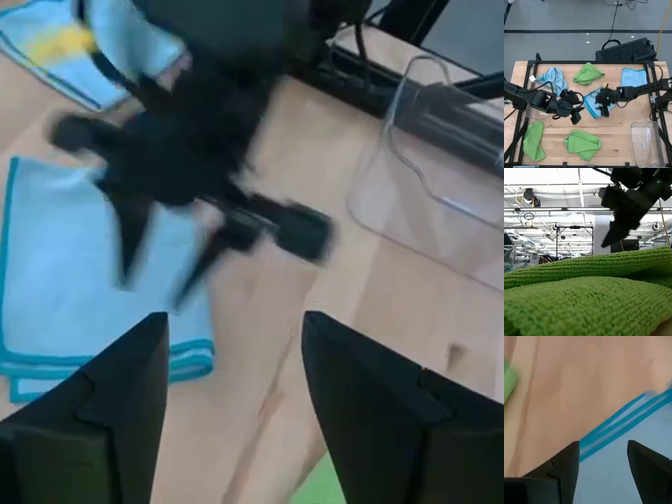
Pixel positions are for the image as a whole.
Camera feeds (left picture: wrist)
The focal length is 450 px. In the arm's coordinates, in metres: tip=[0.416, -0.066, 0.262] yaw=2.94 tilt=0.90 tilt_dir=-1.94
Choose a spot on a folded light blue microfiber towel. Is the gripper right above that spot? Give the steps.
Folded light blue microfiber towel: pixel (88, 273)
Going straight down, the gripper lands at: (138, 461)
Error right in the image ~ -0.054 m
Error up in the image ~ 0.151 m
Image right, in the arm's axes = (cos(yaw), sin(yaw)) = (cos(2.94), sin(2.94)) = (-0.980, 0.200)
Image up, in the arm's axes = (-sin(yaw), cos(yaw)) = (-0.200, -0.980)
Move = error right * image right + error up * image up = -0.054 * (-0.980, 0.200) + 0.151 * (-0.200, -0.980) = (0.023, -0.159) m
Target = tip + move = (0.416, -0.066) + (0.023, -0.159) = (0.439, -0.225) m
Length of the move = sqrt(0.023**2 + (-0.159)**2) = 0.161 m
Lined up (within 0.02 m)? 0.161 >= 0.02, so no
